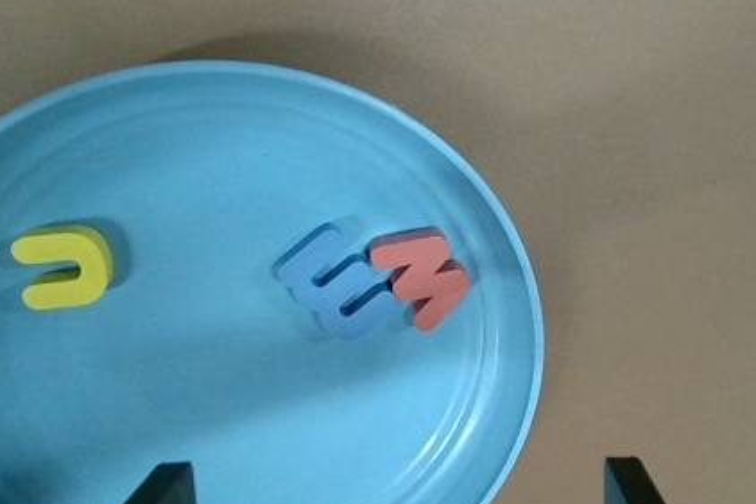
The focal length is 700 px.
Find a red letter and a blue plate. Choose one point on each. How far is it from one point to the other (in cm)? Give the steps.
Red letter: at (421, 280), depth: about 22.6 cm
Blue plate: at (411, 467), depth: about 25.3 cm
Difference across the image: about 7.1 cm
Depth difference = 25.3 - 22.6 = 2.7 cm
Distance = sqrt(difference across the image^2 + depth difference^2) = sqrt(7.1^2 + 2.7^2) = 7.6 cm
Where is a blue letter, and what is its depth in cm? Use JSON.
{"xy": [328, 284], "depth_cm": 22.2}
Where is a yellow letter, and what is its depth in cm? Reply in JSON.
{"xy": [95, 264], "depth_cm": 20.2}
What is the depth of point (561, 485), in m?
0.281
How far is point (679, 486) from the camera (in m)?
0.296
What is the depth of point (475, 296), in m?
0.236
